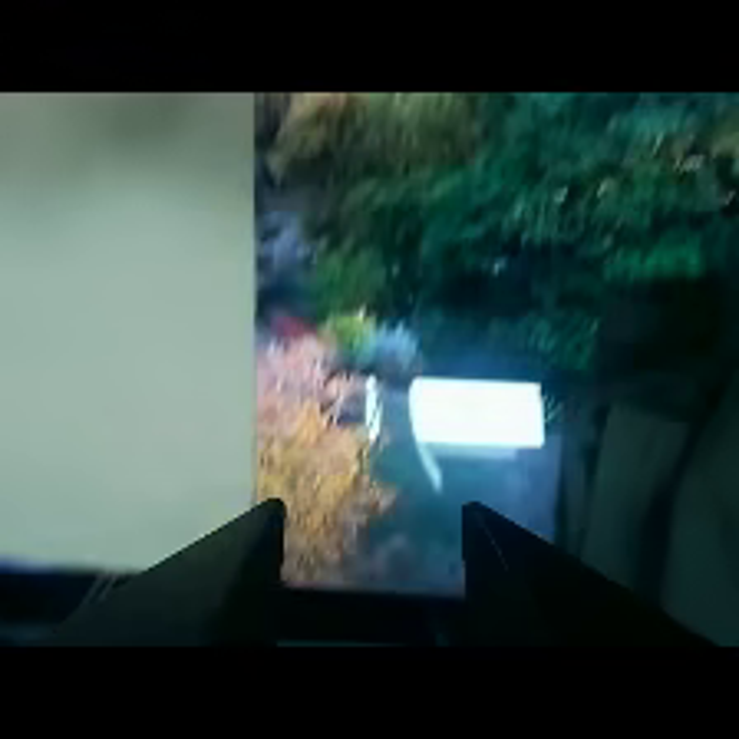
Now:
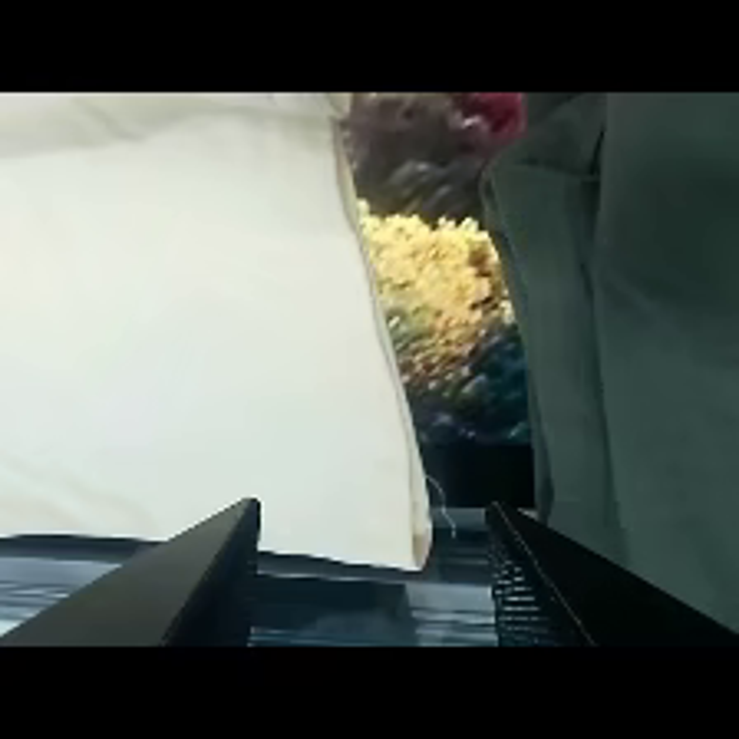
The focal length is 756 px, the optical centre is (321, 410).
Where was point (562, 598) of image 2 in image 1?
on the gripper
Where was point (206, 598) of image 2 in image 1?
on the gripper
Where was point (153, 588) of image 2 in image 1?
on the gripper
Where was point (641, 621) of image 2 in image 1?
on the gripper
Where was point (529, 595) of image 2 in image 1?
on the gripper
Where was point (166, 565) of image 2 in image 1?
on the gripper
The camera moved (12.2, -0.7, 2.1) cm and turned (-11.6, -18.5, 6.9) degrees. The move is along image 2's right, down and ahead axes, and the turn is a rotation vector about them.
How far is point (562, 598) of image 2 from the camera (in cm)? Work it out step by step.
Same point in image 1: it moves with the camera, so can't triangulate
Depth by eye ~ 12.5 cm
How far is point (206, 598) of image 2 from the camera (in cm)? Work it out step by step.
Same point in image 1: it moves with the camera, so can't triangulate
Depth by eye ~ 13.2 cm
